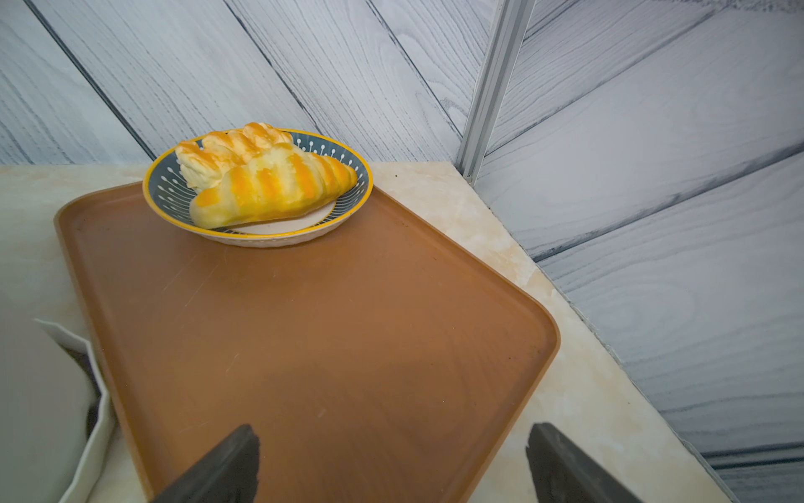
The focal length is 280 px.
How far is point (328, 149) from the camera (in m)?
0.33
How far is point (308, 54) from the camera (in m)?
0.32
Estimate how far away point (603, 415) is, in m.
0.20
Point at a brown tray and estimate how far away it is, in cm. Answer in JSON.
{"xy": [358, 341], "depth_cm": 20.6}
